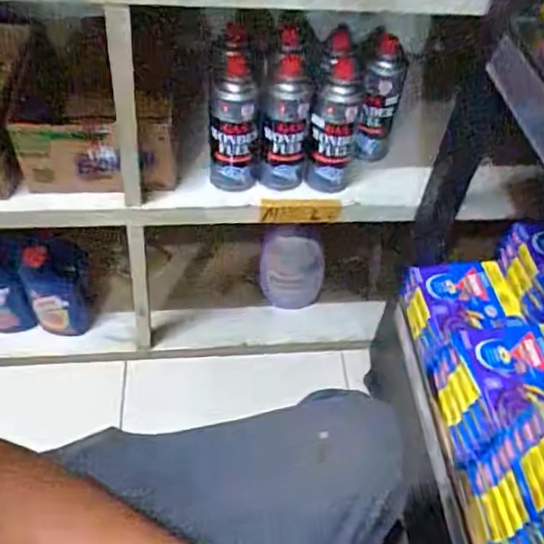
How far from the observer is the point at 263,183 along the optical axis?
0.834 metres

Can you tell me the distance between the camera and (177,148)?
31.75 inches

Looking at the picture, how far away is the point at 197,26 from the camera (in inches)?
24.76

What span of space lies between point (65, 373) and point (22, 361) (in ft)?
0.250

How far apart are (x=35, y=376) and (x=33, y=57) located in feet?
1.992

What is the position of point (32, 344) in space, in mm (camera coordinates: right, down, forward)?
(-422, 127, 1091)

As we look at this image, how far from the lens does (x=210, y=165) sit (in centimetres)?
81.0

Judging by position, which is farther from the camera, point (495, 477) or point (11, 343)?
point (11, 343)

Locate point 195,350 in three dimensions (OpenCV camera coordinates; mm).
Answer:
(-139, 141, 1115)

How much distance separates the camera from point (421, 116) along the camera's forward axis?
94.3 cm

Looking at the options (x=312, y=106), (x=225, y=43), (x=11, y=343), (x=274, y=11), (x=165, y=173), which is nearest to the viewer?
(x=274, y=11)

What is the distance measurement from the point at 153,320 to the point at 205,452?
0.677 m

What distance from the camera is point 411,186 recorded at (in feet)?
2.739

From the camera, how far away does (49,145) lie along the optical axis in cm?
75.4

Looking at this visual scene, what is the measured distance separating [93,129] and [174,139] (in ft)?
0.341

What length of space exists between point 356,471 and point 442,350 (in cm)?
32.8

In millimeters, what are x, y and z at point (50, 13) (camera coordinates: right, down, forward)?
(-235, -275, 627)

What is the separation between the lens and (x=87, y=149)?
767 millimetres

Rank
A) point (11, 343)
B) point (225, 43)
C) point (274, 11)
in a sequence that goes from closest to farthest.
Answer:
1. point (274, 11)
2. point (225, 43)
3. point (11, 343)

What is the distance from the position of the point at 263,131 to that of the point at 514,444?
0.470 meters

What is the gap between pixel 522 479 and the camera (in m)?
0.622

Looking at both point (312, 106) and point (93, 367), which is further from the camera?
point (93, 367)

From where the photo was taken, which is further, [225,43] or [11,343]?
[11,343]
